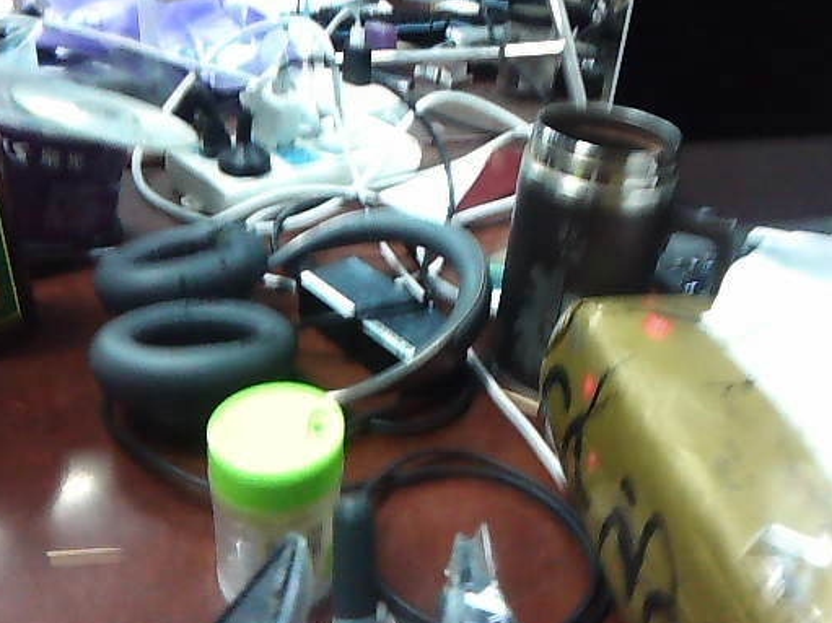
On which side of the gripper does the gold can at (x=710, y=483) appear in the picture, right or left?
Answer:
Right.
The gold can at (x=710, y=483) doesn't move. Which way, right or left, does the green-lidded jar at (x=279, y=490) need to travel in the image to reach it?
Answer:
Right.
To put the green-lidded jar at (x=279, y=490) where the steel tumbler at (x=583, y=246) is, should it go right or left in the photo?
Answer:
Right.
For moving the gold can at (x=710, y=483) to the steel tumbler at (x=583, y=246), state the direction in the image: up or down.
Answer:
Up.
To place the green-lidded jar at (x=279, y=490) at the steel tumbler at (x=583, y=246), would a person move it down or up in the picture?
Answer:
Up.
